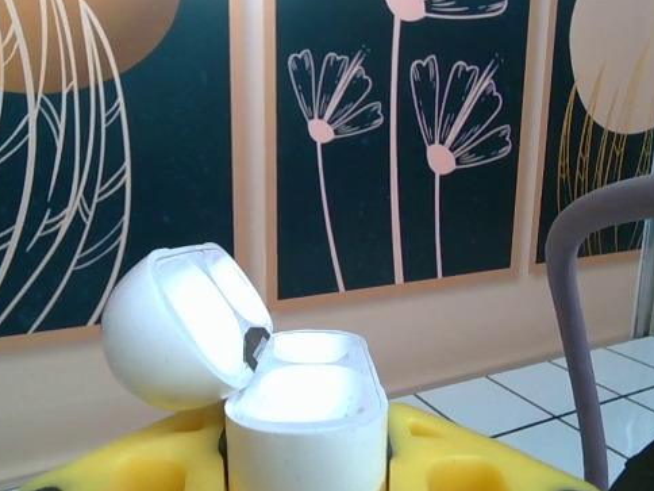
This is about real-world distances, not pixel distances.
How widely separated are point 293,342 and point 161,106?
40.0 cm

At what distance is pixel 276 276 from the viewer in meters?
0.525

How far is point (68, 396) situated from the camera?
17.99 inches

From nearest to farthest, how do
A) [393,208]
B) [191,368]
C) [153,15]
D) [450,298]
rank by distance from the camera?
[191,368], [153,15], [393,208], [450,298]

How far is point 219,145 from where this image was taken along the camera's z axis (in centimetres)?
47.5

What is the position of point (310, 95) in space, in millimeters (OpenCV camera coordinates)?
(-16, -143, 505)

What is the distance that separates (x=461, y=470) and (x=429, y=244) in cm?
54.2

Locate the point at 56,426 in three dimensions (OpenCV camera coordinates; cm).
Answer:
(-23.7, 15.9, 45.7)

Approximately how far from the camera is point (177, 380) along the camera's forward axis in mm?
73

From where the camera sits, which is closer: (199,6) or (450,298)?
(199,6)

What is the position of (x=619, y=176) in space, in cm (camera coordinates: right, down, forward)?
(39.2, -9.3, 73.0)

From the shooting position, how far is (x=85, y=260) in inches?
17.39

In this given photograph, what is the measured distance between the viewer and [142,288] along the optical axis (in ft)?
0.245

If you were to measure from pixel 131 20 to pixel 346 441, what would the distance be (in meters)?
0.444

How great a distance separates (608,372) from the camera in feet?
2.093

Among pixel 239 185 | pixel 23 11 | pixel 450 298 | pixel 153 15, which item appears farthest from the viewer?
pixel 450 298

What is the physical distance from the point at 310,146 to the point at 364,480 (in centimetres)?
46.7

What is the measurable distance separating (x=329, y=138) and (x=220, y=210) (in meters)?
0.128

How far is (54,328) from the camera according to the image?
0.441 metres

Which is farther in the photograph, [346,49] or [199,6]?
[346,49]

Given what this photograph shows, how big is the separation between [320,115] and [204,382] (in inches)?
18.28

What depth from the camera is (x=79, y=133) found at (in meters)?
0.421

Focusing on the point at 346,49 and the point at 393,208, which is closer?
the point at 346,49
